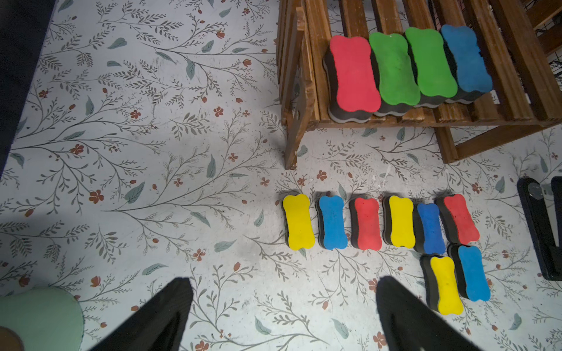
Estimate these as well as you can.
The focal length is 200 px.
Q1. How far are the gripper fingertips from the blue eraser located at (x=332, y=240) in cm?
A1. about 20.0 cm

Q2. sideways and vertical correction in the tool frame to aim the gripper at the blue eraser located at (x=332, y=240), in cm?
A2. 7.3 cm right, 11.5 cm down

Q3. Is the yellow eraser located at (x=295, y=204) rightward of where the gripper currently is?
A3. yes

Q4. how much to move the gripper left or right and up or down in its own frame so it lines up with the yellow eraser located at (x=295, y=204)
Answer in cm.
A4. 2.1 cm right, 7.5 cm down

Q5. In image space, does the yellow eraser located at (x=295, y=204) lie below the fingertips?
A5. no

